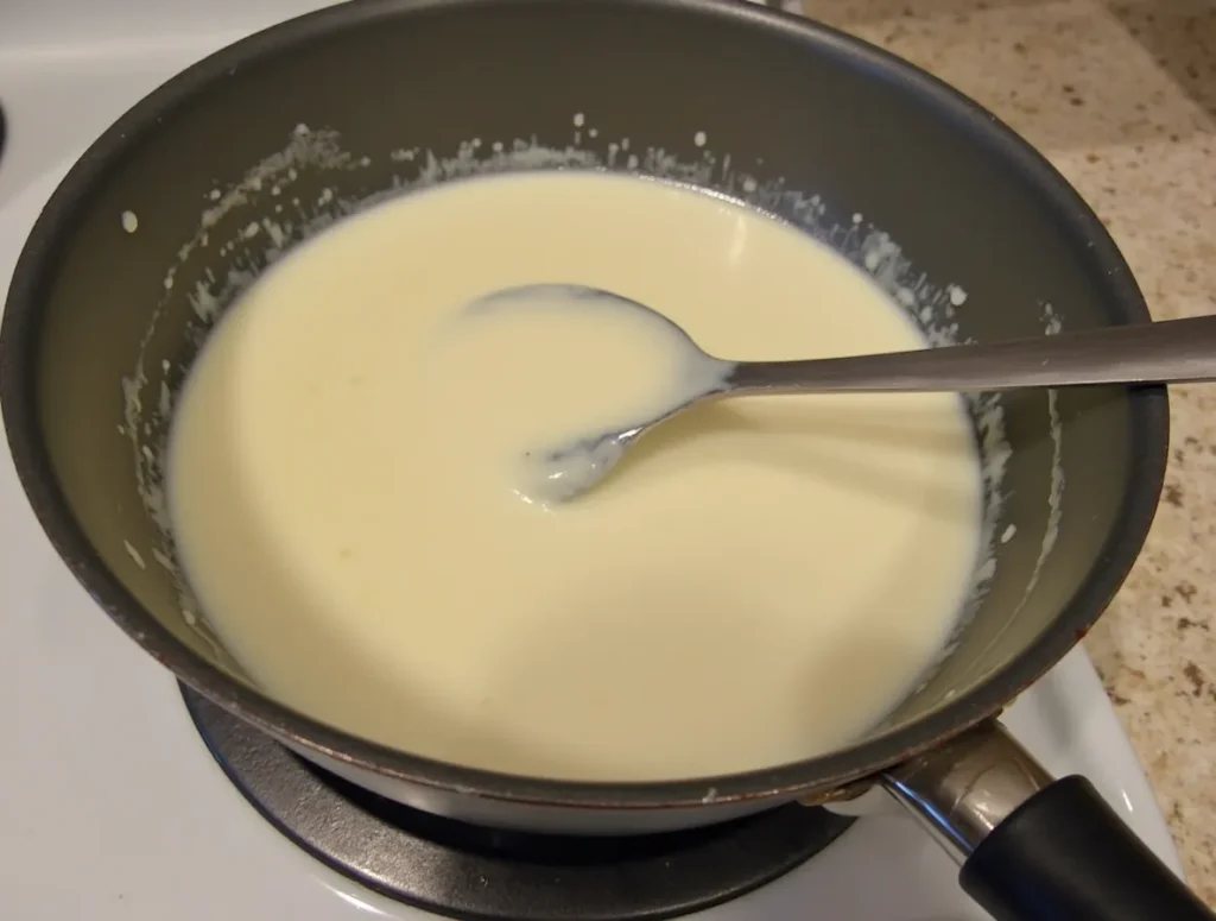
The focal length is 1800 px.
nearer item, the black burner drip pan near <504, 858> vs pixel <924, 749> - pixel <924, 749>
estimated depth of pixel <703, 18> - 0.67 m
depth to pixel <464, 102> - 0.72 m
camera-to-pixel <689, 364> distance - 0.66 m
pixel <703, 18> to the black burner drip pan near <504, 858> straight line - 0.32 m
